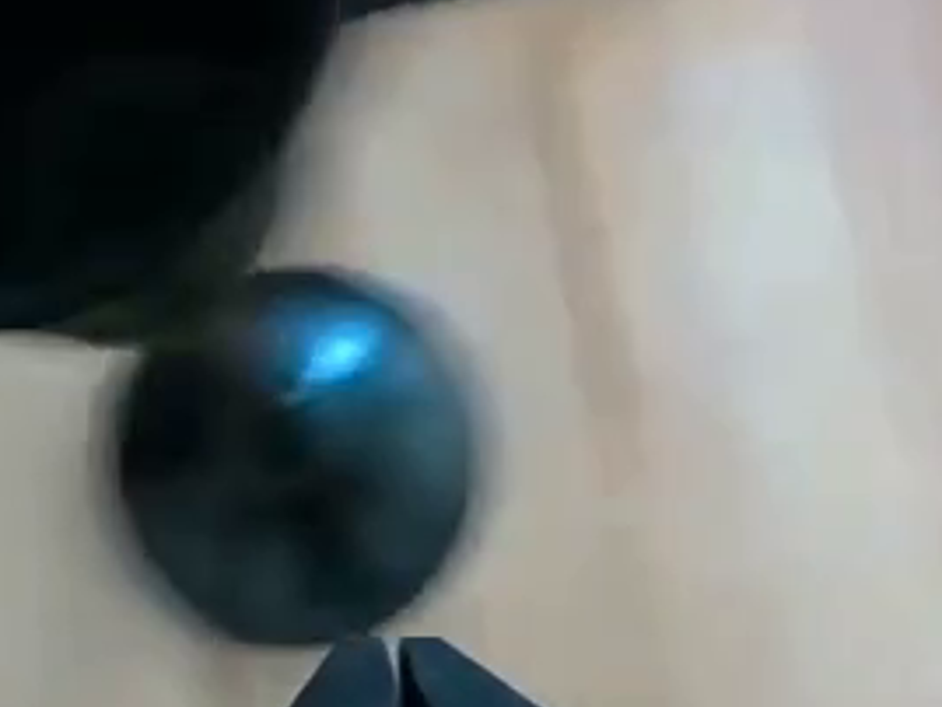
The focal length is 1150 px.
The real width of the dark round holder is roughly 6.7 cm.
